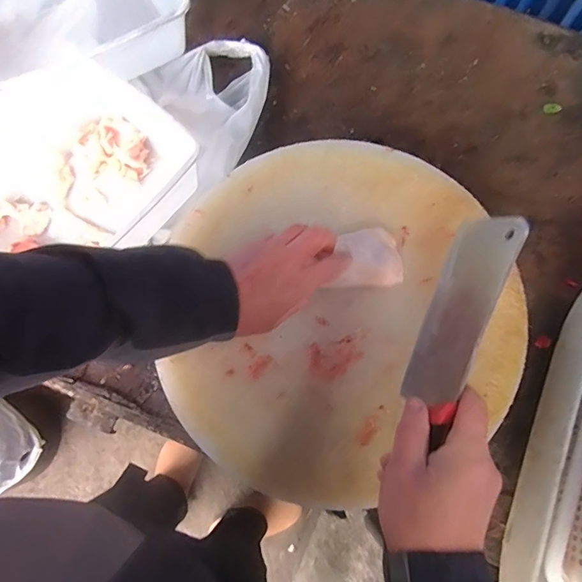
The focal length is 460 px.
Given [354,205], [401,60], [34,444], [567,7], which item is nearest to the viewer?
[354,205]

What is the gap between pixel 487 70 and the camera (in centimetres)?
71.8

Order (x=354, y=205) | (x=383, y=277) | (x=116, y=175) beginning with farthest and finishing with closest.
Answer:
(x=116, y=175) > (x=354, y=205) > (x=383, y=277)

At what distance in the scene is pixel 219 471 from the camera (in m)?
1.38

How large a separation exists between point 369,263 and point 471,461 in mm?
235

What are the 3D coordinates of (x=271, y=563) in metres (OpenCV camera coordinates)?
(-0.056, 0.788, 1.322)

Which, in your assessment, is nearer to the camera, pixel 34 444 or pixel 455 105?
pixel 455 105

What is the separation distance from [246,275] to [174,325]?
0.273 feet

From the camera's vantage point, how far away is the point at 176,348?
0.40 meters

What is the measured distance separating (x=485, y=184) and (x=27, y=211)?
2.154ft

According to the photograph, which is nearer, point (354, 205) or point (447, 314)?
point (447, 314)

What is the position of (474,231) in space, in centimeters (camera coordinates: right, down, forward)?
(16.7, -5.4, 41.5)

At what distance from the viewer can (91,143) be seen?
653 millimetres

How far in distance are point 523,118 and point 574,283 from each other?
0.27m

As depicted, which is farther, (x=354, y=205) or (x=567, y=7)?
(x=567, y=7)

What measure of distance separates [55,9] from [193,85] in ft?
0.94

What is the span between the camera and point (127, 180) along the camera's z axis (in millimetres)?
657

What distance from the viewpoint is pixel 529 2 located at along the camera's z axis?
1322 mm

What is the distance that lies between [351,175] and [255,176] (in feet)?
0.38

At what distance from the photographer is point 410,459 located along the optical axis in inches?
13.16

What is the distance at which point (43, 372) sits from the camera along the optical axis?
0.34 metres

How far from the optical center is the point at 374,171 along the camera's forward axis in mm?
554

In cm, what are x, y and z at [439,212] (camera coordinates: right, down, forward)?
(17.5, -9.3, 53.9)
